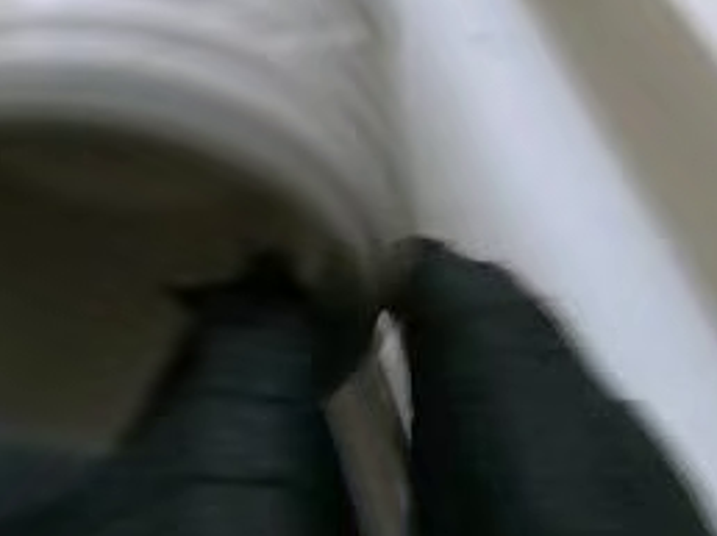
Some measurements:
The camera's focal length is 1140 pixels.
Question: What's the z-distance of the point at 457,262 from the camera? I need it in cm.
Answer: 9.2 cm

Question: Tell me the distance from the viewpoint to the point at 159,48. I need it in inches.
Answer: 3.0 in

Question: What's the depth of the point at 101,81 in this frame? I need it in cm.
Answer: 7.6 cm

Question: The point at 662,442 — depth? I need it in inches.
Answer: 2.8 in

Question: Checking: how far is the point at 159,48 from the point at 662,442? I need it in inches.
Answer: 1.7 in

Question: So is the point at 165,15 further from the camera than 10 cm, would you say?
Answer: Nope

